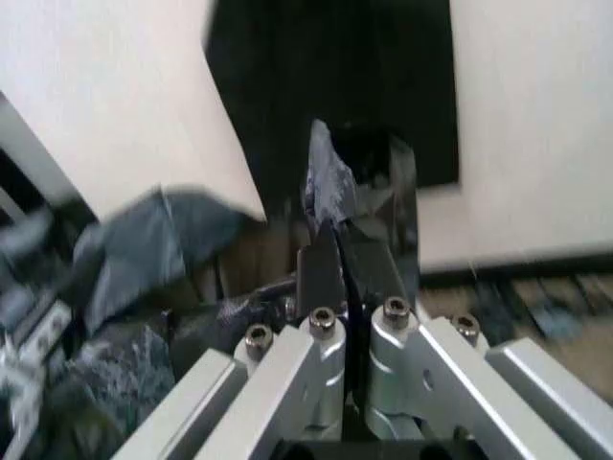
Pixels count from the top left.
Measure the straight-line distance from the surface at x=605, y=384 to the pale wall at pixel x=535, y=115. Answer in cm. A rough figure will do. Number only. 30
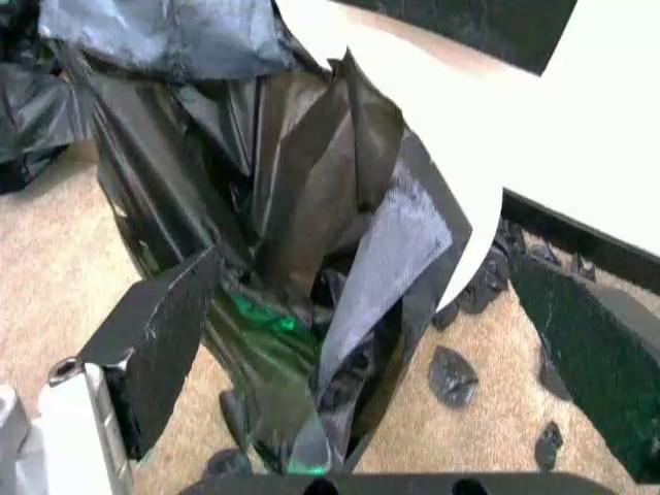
Measure the straight-line distance from the surface at x=534, y=426 to the surface at x=158, y=468. Answer in cm. A rough figure will do. Number only. 47
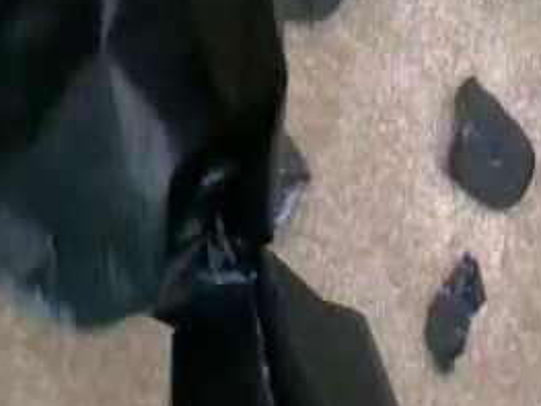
Measure the straight-line distance from the surface at x=430, y=130 to the surface at x=75, y=369. Answer in cm. A rough figure will do. Number only. 24
